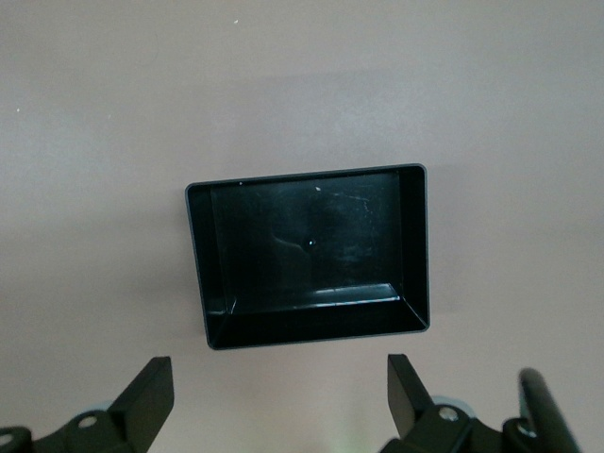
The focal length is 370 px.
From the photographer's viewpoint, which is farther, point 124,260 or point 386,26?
point 124,260

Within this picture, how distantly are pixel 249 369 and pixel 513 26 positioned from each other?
690 millimetres

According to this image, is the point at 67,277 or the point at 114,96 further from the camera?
the point at 67,277

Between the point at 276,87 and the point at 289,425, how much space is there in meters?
0.584

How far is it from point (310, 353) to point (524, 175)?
0.458m

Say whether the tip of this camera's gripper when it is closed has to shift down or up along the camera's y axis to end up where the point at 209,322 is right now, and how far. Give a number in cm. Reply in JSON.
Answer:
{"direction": "down", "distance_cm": 7.3}

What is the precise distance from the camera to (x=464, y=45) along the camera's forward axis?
540 millimetres

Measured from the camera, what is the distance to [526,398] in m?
0.170

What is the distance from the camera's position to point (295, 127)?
56.4 centimetres

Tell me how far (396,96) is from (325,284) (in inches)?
12.50

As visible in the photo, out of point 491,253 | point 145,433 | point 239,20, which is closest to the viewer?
point 145,433

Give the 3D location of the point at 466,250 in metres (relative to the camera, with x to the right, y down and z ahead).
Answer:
(0.268, 0.037, 0.600)

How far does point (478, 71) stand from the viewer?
54.6 cm

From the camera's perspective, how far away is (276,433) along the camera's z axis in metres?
0.665

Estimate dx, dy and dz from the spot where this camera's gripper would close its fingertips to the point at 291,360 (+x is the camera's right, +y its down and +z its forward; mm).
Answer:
(-12, 173, 475)

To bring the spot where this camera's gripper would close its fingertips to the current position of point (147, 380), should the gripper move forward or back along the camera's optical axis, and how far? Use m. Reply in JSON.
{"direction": "back", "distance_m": 0.037}

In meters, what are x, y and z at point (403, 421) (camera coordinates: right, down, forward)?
(0.034, 0.067, 0.125)

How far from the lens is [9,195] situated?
1.916 ft

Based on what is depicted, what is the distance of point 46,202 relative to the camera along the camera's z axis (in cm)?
58.6

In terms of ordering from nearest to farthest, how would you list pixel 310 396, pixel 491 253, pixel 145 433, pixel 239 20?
pixel 145 433 < pixel 239 20 < pixel 491 253 < pixel 310 396

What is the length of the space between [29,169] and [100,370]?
36.1 centimetres

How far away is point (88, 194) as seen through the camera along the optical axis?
0.584m

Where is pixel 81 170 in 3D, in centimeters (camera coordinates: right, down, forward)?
(-35.5, -9.2, 57.6)

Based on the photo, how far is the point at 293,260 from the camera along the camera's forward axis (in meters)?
0.602

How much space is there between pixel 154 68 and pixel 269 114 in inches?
7.32

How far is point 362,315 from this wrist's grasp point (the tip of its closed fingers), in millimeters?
428
